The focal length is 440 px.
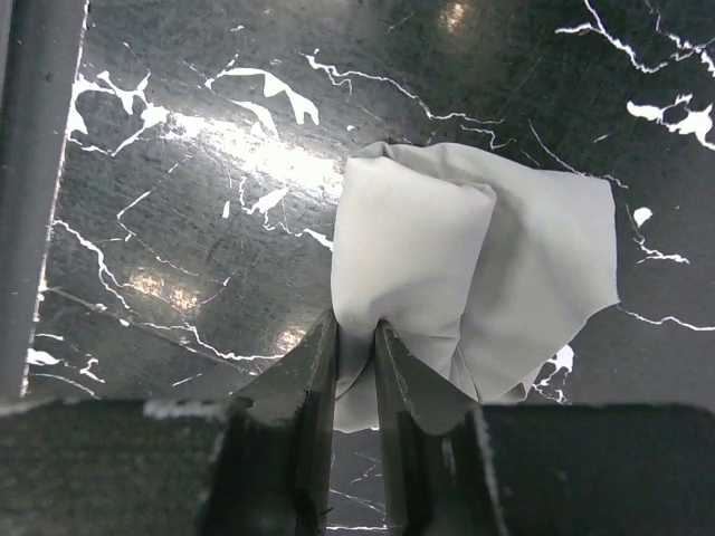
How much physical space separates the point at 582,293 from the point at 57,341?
19.7 centimetres

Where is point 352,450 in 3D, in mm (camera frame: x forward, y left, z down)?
(180, 4, 73)

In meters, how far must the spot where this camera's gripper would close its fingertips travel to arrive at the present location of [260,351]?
0.045

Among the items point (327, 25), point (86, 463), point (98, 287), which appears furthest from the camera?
point (98, 287)

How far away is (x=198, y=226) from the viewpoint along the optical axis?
0.159 metres

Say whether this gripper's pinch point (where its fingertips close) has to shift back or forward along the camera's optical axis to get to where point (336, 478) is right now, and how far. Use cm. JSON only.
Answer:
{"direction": "forward", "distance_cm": 3.5}

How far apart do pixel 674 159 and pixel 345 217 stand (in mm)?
106

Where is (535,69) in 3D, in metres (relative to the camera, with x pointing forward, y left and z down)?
(0.134, -0.054, -0.063)

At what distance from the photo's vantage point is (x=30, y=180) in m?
0.162

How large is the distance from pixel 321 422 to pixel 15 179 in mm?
164

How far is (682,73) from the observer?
0.428ft

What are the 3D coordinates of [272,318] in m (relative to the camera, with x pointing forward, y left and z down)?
(0.167, 0.034, 0.018)

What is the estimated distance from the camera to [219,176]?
0.504ft

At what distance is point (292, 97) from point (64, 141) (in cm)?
8.6

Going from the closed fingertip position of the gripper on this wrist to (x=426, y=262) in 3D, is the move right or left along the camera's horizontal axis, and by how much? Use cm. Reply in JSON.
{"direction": "right", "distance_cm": 2.0}

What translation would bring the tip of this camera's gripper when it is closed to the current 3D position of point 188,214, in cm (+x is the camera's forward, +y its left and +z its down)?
(0.9, 6.1, -4.0)

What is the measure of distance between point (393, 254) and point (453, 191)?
24 mm

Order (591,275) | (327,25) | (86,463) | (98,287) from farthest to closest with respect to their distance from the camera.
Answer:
(98,287), (327,25), (591,275), (86,463)

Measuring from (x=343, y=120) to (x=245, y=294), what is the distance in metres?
0.073

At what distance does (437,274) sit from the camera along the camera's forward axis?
0.128 m

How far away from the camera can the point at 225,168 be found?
0.152 metres

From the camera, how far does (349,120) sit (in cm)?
14.4

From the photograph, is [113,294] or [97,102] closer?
[97,102]

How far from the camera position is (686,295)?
0.487ft

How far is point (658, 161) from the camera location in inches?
5.42
